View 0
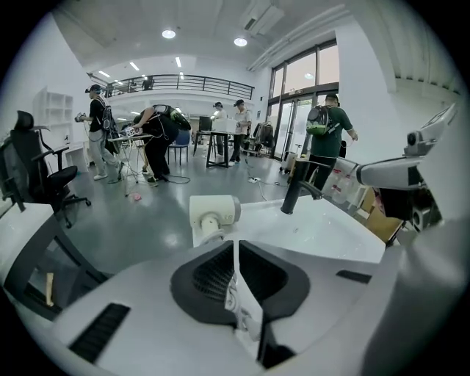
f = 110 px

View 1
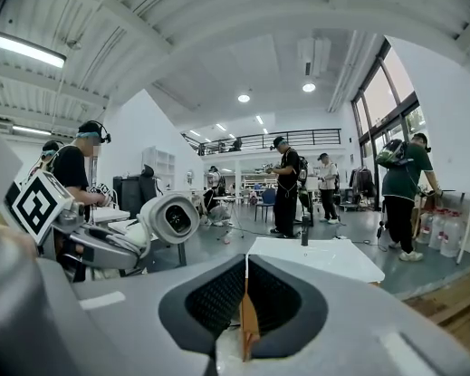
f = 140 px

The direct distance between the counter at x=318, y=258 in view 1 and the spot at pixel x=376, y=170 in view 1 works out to 4.58 m.
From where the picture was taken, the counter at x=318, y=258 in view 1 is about 0.55 m away.
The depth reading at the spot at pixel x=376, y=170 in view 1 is 2.87 m.
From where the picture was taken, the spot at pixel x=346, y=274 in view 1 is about 0.38 m away.
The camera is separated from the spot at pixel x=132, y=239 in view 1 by 0.18 m.
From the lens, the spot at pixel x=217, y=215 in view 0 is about 0.23 m away.
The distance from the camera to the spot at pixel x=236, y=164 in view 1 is 6.49 m.
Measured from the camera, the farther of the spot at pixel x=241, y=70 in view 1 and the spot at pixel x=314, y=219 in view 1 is the spot at pixel x=241, y=70 in view 1.
